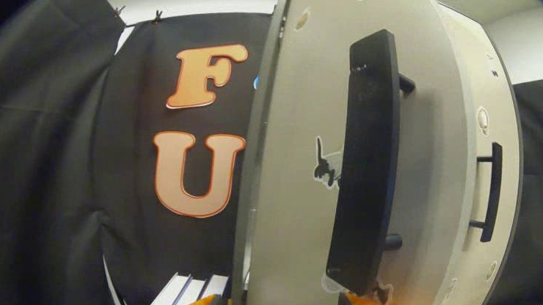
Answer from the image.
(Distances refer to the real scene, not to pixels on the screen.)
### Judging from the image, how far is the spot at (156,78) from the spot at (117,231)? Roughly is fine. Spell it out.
sixty-one centimetres

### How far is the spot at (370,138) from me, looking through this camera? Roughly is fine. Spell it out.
ten centimetres

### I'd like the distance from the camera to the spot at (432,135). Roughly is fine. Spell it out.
ten centimetres

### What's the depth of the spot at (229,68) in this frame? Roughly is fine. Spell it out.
seventy-four centimetres

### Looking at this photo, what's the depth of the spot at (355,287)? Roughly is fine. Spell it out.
nine centimetres

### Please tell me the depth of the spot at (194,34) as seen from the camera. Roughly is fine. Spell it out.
seventy-eight centimetres

